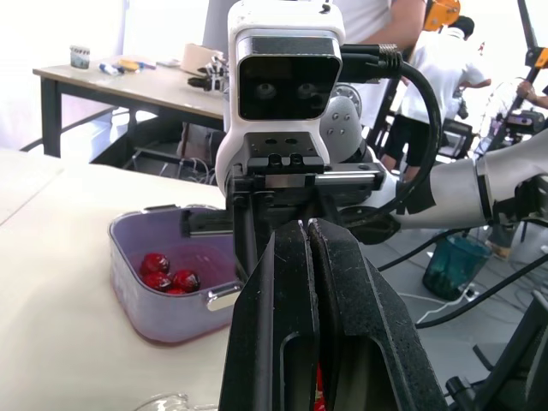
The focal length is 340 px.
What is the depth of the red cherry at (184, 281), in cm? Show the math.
Physical span ≈ 2.8 cm
Endpoints: (173, 281), (199, 281)
Span in the image = 199 - 173 = 26 px
Distance = focal length * physical span / span in the image = 340 * 2.8 / 26 = 36.6 cm
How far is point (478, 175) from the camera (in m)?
0.302
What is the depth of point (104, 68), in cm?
121.2
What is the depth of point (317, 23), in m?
0.133
